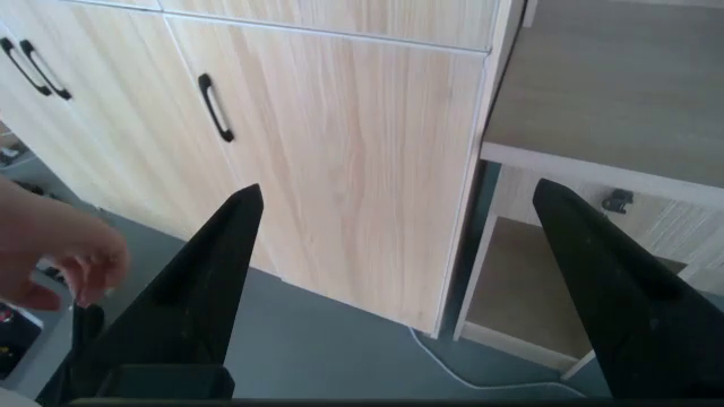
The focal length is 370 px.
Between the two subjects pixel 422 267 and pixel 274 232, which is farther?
pixel 274 232

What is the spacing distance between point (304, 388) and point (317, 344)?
0.368ft

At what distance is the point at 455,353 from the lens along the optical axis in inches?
37.38

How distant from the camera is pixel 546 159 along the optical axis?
424 millimetres

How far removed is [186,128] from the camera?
0.671 metres

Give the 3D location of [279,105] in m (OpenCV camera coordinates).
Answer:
(-0.116, -0.153, 0.530)

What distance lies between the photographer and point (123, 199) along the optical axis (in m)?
1.100

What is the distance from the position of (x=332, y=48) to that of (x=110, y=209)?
3.774ft

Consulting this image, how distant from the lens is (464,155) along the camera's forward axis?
467mm

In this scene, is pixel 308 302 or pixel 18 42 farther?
pixel 308 302

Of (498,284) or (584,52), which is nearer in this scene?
(584,52)

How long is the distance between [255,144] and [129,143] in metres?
0.385

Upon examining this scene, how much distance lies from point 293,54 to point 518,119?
292mm

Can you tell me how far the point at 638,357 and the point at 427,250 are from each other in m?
0.575

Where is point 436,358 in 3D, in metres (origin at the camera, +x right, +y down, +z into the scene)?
(0.193, 0.376, 0.947)

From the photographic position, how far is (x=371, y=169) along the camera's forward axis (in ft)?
1.813

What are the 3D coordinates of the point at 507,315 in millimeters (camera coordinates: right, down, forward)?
(349, 247, 877)

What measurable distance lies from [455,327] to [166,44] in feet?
2.729

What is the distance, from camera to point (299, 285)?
101.4cm

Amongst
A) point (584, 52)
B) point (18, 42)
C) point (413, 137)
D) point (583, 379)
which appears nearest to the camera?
point (413, 137)

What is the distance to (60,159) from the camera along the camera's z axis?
1.060 meters

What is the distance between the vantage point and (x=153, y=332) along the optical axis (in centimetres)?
7.6

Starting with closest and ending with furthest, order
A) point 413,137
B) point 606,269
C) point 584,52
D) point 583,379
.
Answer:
point 606,269 < point 413,137 < point 584,52 < point 583,379
